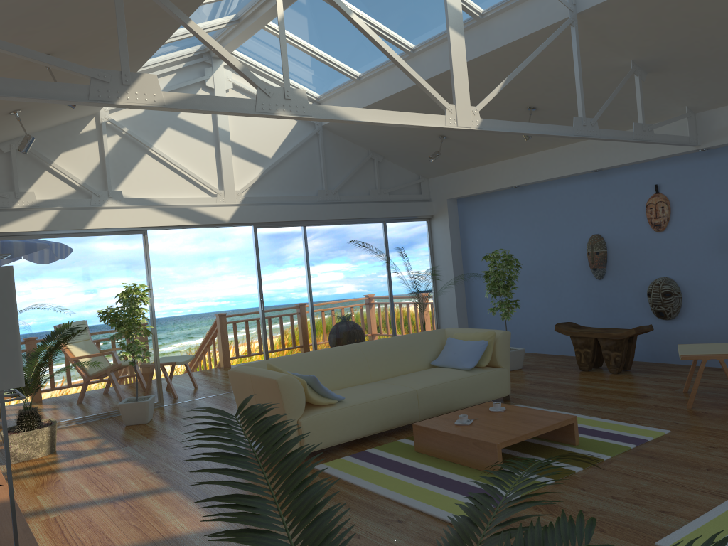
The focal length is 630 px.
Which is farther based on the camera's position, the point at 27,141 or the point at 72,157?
the point at 72,157

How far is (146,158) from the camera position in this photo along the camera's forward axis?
705 cm

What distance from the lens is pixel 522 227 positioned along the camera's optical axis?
8.30 meters

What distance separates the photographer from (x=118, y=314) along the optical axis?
6346 millimetres

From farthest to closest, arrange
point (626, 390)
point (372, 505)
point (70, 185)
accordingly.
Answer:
point (70, 185) > point (626, 390) > point (372, 505)

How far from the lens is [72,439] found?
5864mm

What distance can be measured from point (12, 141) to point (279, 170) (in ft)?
9.79

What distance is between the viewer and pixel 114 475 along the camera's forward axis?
15.2 feet

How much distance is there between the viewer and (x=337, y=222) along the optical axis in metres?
8.43

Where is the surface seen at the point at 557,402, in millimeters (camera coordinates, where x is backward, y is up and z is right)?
(-5594, -1145, 1713)

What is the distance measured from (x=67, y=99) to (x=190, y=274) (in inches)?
444

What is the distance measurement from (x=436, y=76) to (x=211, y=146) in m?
2.78

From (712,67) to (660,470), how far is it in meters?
3.62

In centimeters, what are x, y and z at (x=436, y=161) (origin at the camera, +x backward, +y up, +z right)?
(-871, 154, 101)

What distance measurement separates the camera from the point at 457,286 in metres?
9.18

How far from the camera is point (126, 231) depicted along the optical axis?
22.6 ft

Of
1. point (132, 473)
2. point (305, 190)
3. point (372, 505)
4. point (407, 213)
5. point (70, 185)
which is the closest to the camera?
point (372, 505)

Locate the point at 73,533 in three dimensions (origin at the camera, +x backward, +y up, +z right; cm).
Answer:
(-358, -148, -165)

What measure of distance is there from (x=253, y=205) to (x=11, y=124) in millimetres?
2877

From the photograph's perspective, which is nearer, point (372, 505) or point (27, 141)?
point (372, 505)

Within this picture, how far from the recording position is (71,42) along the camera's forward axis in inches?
156

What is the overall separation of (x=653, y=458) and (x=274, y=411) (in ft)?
8.30

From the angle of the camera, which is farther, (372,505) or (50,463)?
(50,463)
